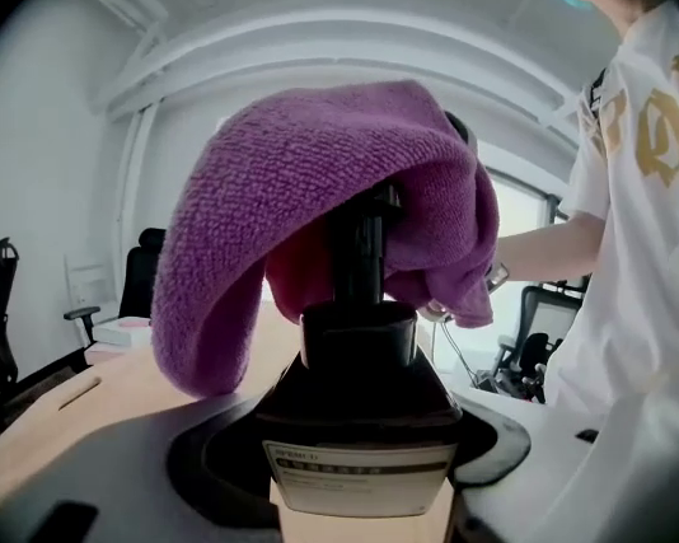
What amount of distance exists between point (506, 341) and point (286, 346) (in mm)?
886

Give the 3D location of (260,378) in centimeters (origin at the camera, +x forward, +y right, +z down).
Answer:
(32.7, -15.7, 20.4)

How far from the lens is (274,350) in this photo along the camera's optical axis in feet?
1.428

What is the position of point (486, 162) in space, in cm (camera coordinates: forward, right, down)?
(110.4, 104.4, -82.8)

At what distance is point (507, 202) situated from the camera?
3.910 ft

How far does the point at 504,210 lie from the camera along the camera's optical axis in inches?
47.41

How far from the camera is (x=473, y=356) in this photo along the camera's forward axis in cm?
125.2

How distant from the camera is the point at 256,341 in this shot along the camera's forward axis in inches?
18.30

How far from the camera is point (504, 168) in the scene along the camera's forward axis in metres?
1.083

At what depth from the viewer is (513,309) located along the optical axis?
3.928ft

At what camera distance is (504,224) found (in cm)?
121.9

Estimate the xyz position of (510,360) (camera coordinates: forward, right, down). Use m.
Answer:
(0.830, 1.021, 0.511)

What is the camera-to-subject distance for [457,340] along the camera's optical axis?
1.282m
